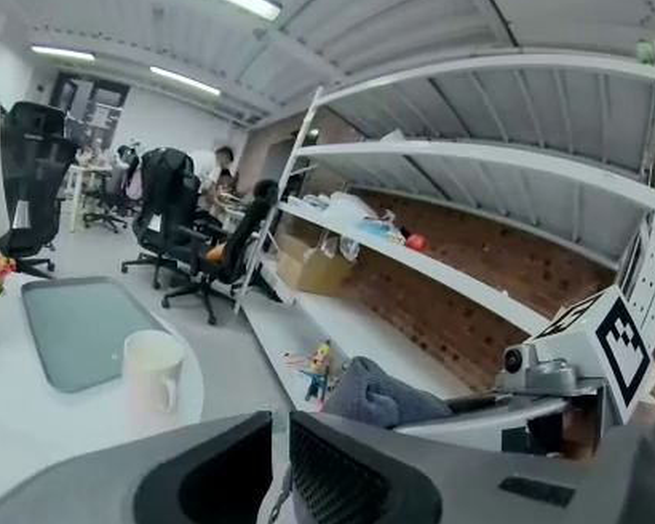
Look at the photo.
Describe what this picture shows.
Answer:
A wide-angle view of an office with a round white table, black office chairs, people working in the background and white metal shelves against a brick wall.
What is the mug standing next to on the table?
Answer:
The mug is next to a flat grey-green tray.
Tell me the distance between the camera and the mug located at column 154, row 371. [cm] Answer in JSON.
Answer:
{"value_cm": 22.3}
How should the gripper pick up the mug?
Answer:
Grip it gently by the handle or rim, keeping it upright.
